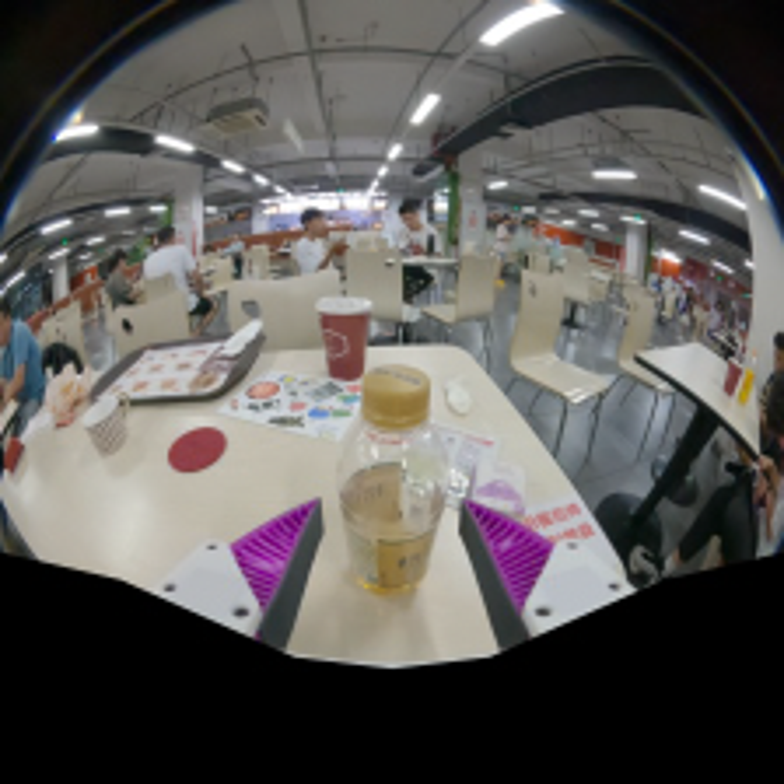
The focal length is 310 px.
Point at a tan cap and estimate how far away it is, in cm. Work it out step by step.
Position in the image: (393, 397)
Edges: (365, 397), (428, 397)
Size in the image = 428 - 365 = 63 px
Real size ≈ 2.6 cm
Depth = focal length * real size / size in the image = 310 * 2.6 / 63 = 12.8 cm
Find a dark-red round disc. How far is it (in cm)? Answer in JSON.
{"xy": [197, 449], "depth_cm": 33.2}
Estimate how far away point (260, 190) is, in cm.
606.3
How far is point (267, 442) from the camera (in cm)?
35.8
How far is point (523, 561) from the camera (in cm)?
8.9
